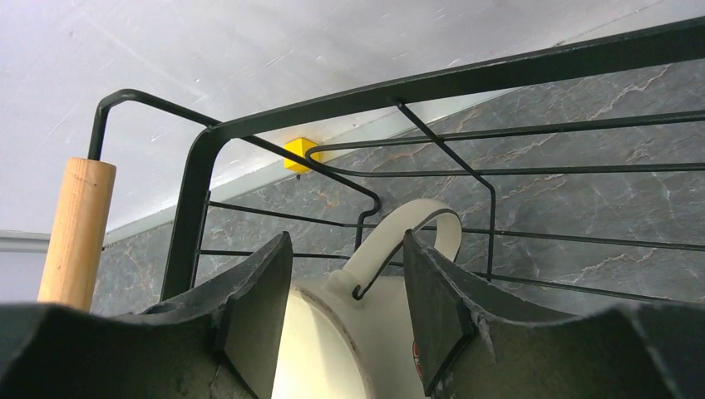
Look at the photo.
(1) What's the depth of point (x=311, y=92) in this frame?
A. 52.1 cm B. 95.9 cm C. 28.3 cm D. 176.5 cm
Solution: C.
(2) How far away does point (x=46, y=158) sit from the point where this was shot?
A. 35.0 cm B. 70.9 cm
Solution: A.
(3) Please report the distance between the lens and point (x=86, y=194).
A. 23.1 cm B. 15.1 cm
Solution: B.
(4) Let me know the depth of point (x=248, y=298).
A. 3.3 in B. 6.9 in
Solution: A.
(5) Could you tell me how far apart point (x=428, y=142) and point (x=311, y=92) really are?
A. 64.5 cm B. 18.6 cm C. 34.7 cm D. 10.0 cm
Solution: D.
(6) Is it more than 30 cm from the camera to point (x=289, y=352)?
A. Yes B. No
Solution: B.
